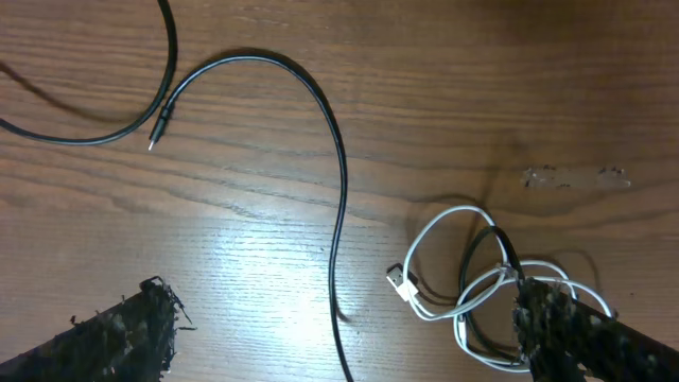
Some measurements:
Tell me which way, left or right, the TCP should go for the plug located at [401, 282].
right
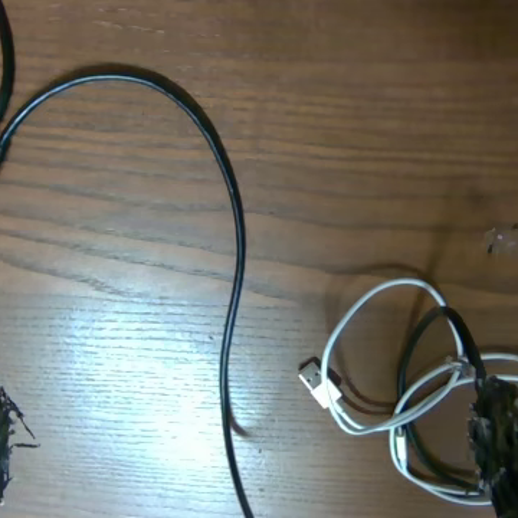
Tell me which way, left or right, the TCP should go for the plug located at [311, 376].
right
